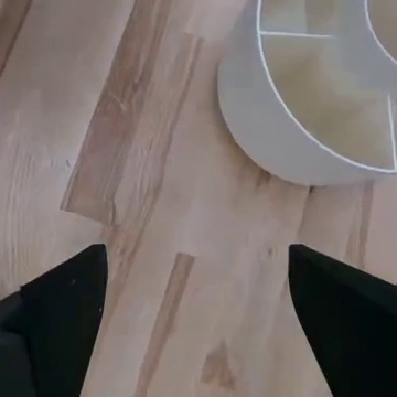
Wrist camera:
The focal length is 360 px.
Determine the lateral and vertical displacement of the end effector required to align it with the white divided bowl at [363, 89] in the tool frame. Answer in a sentence.
The in-plane displacement between the gripper axis and the white divided bowl at [363, 89] amounts to 9.7 cm to the right and 4.6 cm up.
How far does the white divided bowl at [363, 89] lie from the point of view of this shot? Answer in a sentence.
In camera coordinates, the white divided bowl at [363, 89] has a depth of 19.4 cm.
